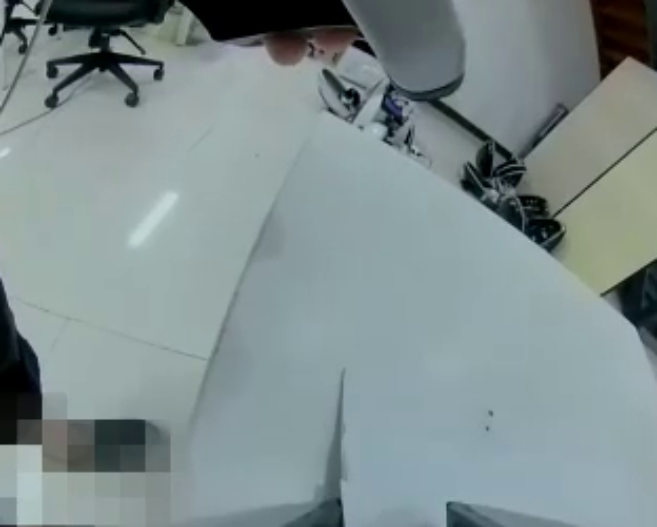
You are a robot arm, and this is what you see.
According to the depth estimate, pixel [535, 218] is 2.20 m from the camera.
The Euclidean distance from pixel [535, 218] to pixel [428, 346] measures 2.57 m.
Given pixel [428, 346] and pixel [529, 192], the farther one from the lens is pixel [529, 192].
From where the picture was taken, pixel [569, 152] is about 2.31 m away.
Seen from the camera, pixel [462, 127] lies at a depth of 3.90 m.
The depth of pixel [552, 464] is 0.15 m.
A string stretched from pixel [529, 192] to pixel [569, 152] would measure 0.51 m.
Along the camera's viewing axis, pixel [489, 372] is 0.18 m out.
